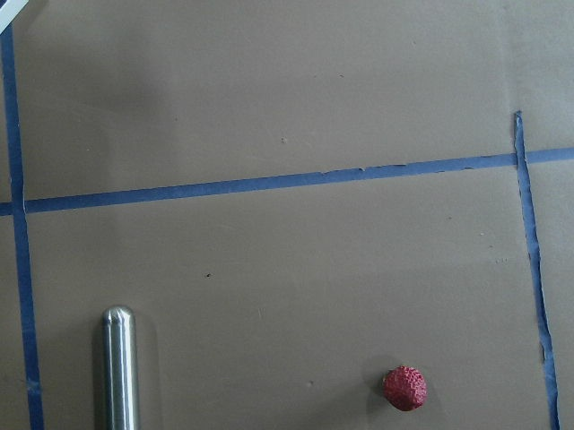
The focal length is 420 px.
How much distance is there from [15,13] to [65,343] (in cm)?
25.6

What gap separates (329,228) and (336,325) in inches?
2.98

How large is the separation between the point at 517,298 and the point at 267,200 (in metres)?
0.216

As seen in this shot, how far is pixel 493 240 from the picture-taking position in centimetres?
33.8

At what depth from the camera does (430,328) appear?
0.330 metres

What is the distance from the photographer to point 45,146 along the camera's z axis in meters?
0.317

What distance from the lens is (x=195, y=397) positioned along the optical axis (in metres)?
0.315

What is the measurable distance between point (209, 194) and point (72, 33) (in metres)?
0.165

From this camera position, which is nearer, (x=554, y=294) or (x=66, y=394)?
(x=66, y=394)

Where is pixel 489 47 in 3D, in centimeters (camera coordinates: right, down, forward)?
(16.8, -14.2, 34.7)

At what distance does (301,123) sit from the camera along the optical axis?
33.2cm

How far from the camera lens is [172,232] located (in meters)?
0.320

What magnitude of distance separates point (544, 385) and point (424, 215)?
0.552 ft

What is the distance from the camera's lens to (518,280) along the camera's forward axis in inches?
13.30

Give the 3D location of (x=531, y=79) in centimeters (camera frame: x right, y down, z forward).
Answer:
(20.4, -11.6, 34.8)

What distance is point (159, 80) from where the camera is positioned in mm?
326

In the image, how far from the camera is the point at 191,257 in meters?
0.320

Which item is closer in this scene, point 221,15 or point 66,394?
point 66,394

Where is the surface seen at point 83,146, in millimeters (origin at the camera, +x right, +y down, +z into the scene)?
(-156, -54, 319)

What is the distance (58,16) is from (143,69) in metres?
0.078
